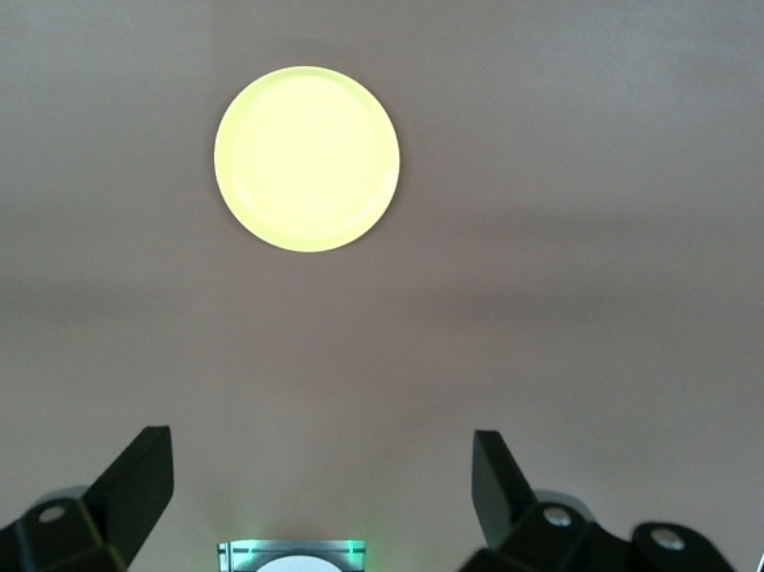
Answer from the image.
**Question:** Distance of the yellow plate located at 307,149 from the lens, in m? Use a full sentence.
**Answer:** Seen from the camera, the yellow plate located at 307,149 lies at a depth of 0.524 m.

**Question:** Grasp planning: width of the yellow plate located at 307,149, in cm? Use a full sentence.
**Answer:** The span of the yellow plate located at 307,149 from edge to edge is 18.5 cm.

